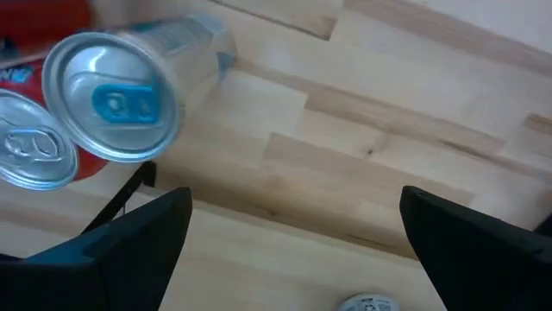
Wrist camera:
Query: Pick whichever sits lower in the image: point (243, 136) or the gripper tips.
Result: The gripper tips.
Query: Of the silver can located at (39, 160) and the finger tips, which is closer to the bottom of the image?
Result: The finger tips.
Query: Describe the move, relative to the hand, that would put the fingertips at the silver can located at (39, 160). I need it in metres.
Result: 0.125 metres to the left, then 0.006 metres up, then 0.031 metres forward.
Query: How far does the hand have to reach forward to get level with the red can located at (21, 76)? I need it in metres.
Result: 0.037 metres.
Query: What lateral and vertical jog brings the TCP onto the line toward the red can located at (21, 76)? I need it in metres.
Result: 0.126 metres to the left, then 0.045 metres up.
